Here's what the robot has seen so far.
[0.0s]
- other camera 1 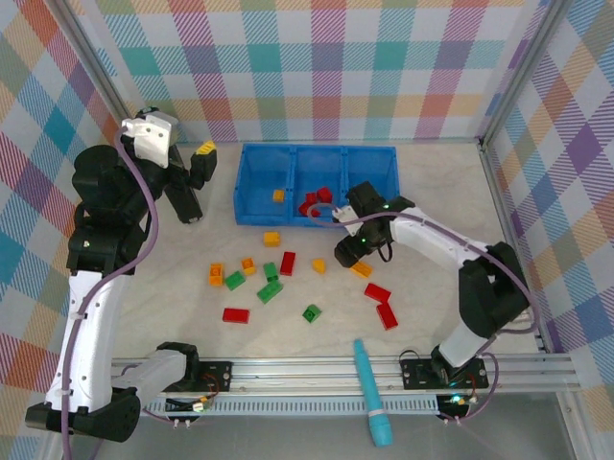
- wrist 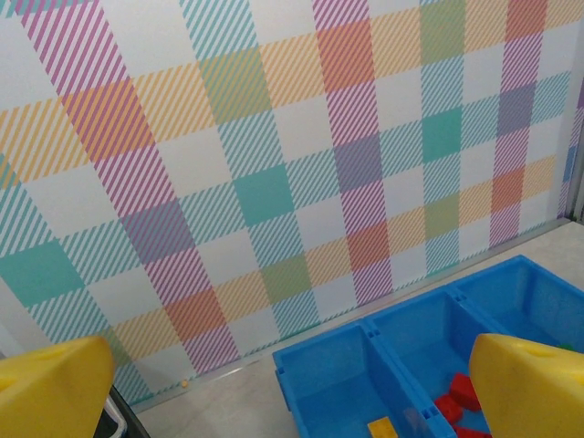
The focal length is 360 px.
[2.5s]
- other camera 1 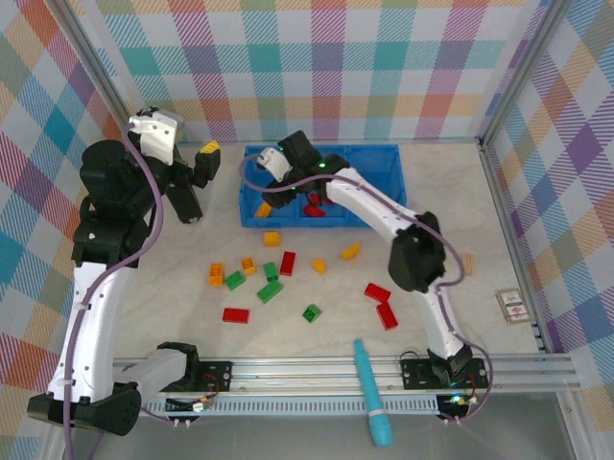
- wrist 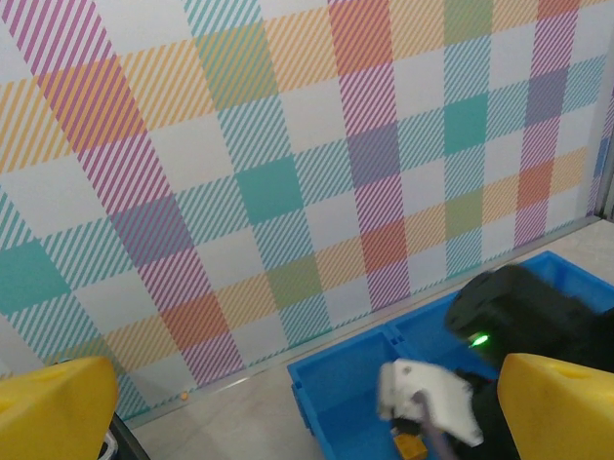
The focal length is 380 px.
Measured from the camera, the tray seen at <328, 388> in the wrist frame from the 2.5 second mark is 56 cm away.
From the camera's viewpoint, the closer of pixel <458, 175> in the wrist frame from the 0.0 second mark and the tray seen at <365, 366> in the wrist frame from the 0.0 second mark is the tray seen at <365, 366> in the wrist frame from the 0.0 second mark.
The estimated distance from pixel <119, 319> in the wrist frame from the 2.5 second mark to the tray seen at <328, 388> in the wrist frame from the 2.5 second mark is 33 cm.
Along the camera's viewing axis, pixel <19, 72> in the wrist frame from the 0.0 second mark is 41 cm out.
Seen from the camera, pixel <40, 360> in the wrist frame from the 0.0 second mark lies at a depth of 8 cm.
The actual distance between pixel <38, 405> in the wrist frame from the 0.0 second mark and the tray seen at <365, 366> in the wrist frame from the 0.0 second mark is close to 59 cm.
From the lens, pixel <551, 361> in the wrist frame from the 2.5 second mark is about 8 cm away.
